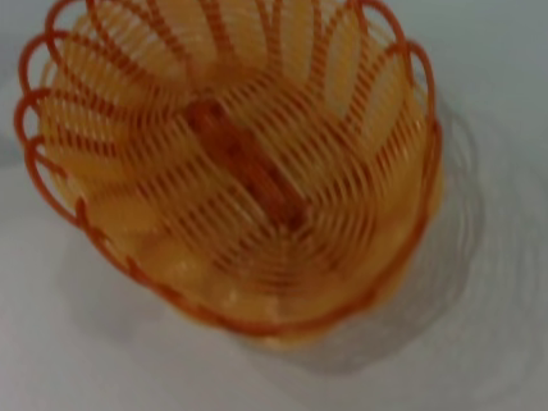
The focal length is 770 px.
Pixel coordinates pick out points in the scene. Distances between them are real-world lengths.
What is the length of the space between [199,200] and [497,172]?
0.12 m

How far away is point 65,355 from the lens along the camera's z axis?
0.30 metres

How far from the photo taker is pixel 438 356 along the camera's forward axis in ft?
0.89

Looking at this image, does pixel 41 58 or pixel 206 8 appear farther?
pixel 41 58

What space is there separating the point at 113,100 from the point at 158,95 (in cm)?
1.9

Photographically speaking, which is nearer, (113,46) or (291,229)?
(291,229)

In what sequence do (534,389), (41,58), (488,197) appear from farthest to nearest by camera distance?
(41,58), (488,197), (534,389)

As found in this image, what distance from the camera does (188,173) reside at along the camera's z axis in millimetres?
311

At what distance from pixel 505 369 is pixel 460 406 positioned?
20 millimetres

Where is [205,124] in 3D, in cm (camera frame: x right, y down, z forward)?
(-2.8, -3.3, 31.9)

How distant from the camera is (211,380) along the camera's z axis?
0.931 feet

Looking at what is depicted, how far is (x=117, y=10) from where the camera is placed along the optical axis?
0.34 metres

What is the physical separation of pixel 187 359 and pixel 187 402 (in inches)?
0.65

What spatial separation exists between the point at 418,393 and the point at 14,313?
16.2 centimetres

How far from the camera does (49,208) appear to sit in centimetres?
34.2

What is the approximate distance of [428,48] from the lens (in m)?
0.35

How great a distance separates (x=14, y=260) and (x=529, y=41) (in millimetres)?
240

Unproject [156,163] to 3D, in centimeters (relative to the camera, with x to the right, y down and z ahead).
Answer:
(-4.7, -1.7, 31.6)

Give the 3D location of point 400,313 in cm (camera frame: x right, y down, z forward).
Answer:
(4.6, 4.0, 28.3)

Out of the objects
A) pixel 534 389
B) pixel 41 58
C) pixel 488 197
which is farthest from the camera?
pixel 41 58

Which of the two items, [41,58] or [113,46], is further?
[41,58]

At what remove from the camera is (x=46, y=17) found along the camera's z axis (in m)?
0.39

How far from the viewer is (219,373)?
0.935ft
